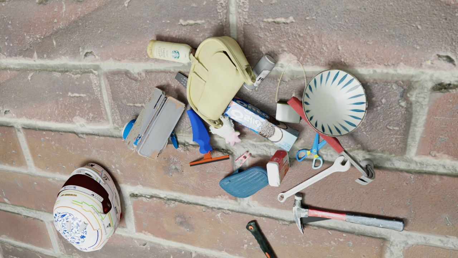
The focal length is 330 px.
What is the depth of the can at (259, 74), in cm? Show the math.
Edge pixels: (271, 57), (246, 88)
Real size ≈ 11.6 cm
Apparent size = √((271 − 246)² + (88 − 57)²) = 40 px
Depth = focal length × real size ÷ apparent size = 330 × 11.6 ÷ 40 = 95.7 cm
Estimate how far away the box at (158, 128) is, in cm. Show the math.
Edge pixels: (171, 96), (138, 154)
Real size ≈ 22.0 cm
Apparent size = √((171 − 138)² + (154 − 96)²) = 67 px
Depth = focal length × real size ÷ apparent size = 330 × 22.0 ÷ 67 = 108.4 cm
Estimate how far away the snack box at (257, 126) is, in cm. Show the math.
Edge pixels: (229, 104), (294, 142)
Real size ≈ 22.8 cm
Apparent size = √((294 − 229)² + (142 − 104)²) = 75 px
Depth = focal length × real size ÷ apparent size = 330 × 22.8 ÷ 75 = 100.3 cm
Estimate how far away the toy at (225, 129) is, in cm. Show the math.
Edge pixels: (210, 125), (234, 144)
Real size ≈ 9.9 cm
Apparent size = √((234 − 210)² + (144 − 125)²) = 31 px
Depth = focal length × real size ÷ apparent size = 330 × 9.9 ÷ 31 = 105.4 cm
